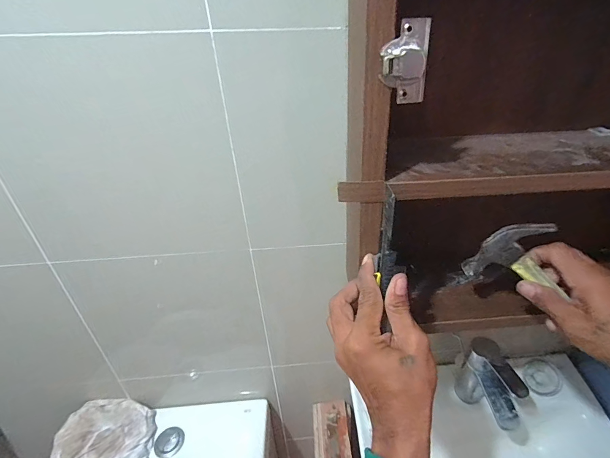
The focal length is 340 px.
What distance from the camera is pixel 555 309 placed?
0.34 m

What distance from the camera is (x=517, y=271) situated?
14.64 inches

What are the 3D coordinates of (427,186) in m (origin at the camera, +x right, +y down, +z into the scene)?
(0.122, -0.042, 0.319)

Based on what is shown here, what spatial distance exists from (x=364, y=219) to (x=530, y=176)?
0.554 ft

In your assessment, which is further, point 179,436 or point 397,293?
point 179,436

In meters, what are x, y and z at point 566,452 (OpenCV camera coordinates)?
(0.492, 0.417, 0.604)

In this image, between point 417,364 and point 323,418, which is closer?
point 417,364

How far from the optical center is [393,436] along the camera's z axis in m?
0.29

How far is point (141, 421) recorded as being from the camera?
0.71m

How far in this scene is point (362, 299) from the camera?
33.3 centimetres

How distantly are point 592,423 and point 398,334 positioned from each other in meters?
0.59

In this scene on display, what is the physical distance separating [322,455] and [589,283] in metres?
0.60

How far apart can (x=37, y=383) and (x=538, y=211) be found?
116.1 cm

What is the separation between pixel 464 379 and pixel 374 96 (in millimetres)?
612

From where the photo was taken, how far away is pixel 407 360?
29.7cm

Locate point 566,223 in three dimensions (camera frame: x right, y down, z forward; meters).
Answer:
(0.461, -0.009, 0.553)

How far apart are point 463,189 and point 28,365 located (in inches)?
40.20

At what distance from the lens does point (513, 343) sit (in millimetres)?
702

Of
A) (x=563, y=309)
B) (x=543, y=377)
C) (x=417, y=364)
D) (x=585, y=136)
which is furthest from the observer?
(x=543, y=377)

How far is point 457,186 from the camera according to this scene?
31.9cm

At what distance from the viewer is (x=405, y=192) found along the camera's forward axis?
1.054ft

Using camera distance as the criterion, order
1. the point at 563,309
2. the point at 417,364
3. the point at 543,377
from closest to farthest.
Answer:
1. the point at 417,364
2. the point at 563,309
3. the point at 543,377

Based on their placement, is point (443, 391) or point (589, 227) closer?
point (589, 227)
